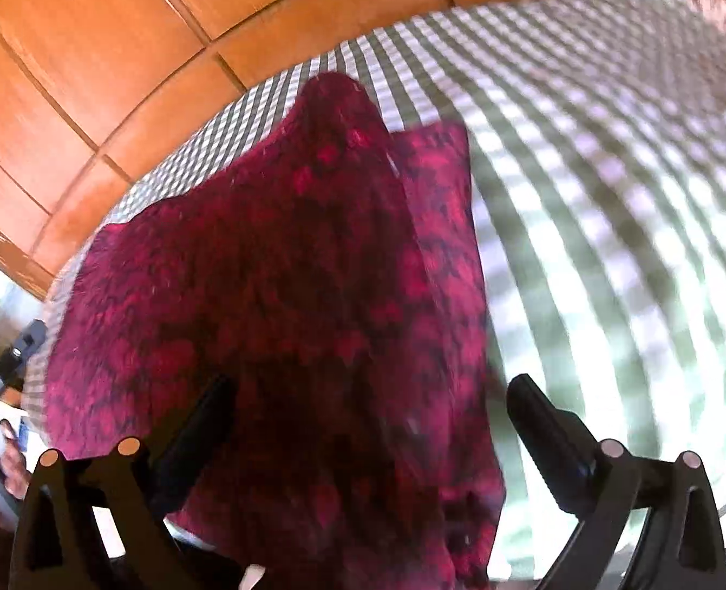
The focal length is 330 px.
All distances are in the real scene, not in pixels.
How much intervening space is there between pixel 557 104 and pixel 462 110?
70 millimetres

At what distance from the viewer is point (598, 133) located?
5.65 inches

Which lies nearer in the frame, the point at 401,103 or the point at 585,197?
the point at 585,197

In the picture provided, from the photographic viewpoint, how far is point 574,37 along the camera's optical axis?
0.222 m

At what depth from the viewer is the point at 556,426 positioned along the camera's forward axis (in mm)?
76

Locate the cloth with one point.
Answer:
[439, 205]

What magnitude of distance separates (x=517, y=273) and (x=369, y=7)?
0.504 metres

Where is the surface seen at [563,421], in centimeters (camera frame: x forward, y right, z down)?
(7.6, 5.6, 3.6)

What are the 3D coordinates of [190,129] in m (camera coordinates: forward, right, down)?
(0.534, -0.341, -0.322)

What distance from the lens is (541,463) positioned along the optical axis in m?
0.077

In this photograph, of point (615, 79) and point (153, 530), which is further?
point (615, 79)

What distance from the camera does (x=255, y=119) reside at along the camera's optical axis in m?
0.391

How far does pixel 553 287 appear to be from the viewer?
120 millimetres

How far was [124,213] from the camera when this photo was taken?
0.513 meters

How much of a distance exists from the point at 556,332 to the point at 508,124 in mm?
142

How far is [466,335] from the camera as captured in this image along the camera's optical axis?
123 mm

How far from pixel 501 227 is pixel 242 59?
537 millimetres

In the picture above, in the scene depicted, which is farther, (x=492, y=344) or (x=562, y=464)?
(x=492, y=344)
